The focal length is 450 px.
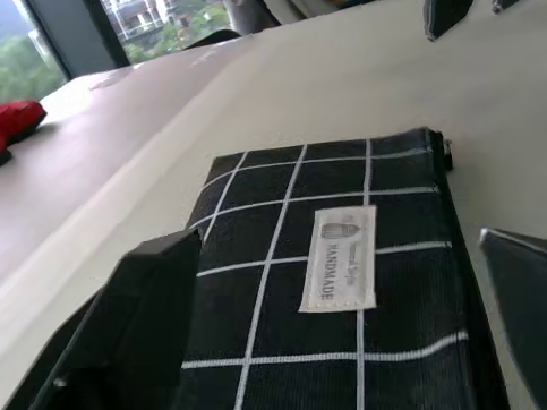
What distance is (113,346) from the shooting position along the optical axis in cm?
6.1

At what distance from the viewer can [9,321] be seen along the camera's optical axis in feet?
0.770

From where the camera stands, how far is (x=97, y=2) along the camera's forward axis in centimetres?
116.0

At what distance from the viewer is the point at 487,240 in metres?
0.100

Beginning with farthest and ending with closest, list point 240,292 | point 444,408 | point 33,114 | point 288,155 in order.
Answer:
1. point 33,114
2. point 288,155
3. point 240,292
4. point 444,408

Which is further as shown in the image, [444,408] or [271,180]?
[271,180]

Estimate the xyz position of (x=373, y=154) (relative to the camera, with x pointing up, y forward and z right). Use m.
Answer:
(0.027, 0.238, 0.053)

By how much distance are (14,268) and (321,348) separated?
0.722 ft

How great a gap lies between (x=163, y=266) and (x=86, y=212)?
27.1cm

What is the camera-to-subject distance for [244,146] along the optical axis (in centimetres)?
34.1

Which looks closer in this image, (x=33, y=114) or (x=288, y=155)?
(x=288, y=155)

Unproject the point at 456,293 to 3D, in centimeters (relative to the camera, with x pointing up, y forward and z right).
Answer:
(-3.1, 15.1, 6.3)

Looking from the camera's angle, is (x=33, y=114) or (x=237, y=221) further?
(x=33, y=114)

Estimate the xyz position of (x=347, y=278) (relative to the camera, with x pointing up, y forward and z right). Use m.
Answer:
(-0.028, 0.169, 0.028)

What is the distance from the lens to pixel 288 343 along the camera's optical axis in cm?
15.5

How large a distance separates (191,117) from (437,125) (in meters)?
0.245

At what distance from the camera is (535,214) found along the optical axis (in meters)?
0.188

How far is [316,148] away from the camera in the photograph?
0.257m

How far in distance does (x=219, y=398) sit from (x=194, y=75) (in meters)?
0.500

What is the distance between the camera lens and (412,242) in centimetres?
17.7

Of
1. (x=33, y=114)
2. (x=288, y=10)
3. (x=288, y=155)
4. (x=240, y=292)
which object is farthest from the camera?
(x=288, y=10)

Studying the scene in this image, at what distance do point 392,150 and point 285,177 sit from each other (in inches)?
2.32

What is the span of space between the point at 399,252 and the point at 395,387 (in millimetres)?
58
